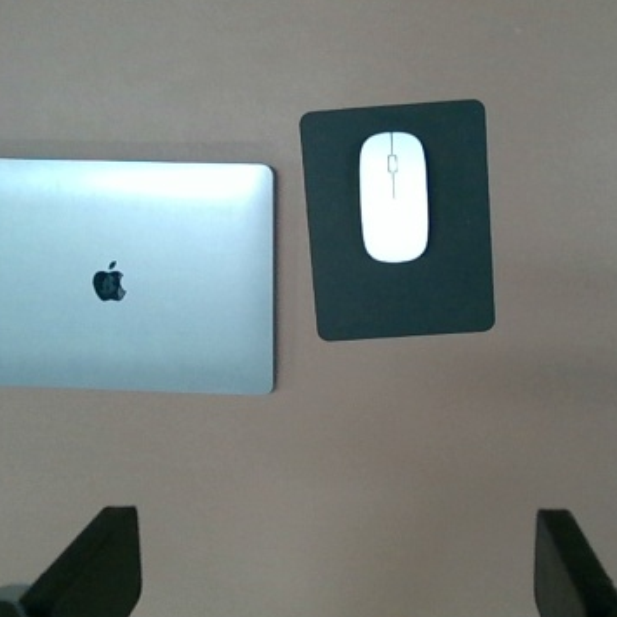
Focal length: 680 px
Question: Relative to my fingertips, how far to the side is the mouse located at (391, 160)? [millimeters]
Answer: 21 mm to the right.

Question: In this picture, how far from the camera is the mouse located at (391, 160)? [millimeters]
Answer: 579 mm.

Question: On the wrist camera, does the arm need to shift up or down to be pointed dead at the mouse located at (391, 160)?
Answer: Up.

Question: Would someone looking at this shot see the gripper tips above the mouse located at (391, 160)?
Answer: No.

